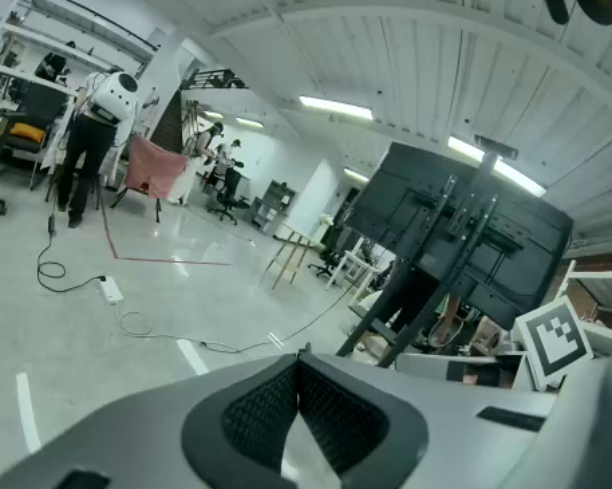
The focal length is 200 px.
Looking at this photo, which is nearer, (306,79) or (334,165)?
(306,79)

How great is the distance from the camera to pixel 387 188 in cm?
119.5

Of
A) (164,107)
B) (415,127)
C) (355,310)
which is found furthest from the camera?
(164,107)

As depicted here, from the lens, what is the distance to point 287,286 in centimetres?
256.4

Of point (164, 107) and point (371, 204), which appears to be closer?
point (371, 204)

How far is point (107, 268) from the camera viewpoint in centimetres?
97.1

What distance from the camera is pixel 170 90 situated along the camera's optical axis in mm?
3416

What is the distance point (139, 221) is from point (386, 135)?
11.467ft

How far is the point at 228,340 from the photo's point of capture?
3.683 feet

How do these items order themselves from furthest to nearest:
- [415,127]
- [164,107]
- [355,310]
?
[164,107] > [415,127] > [355,310]

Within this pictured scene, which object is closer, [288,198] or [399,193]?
[399,193]

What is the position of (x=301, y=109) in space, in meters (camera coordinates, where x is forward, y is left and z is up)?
(3.518, 0.049, 2.616)

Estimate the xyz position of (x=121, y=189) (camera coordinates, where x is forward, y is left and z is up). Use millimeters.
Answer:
(2155, 2570, 815)

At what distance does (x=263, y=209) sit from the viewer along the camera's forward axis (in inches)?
190.24

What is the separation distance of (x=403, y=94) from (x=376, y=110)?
0.641 m

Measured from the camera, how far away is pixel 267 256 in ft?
10.721

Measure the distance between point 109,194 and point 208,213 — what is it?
1901 millimetres

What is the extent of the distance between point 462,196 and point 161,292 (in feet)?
6.061

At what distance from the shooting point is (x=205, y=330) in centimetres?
109.0

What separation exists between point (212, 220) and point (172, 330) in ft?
9.168

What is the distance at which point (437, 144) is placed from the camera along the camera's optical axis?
2536 millimetres

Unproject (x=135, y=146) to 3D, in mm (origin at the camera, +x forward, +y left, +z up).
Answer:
(1506, 1650, 996)

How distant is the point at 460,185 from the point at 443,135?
6.880ft
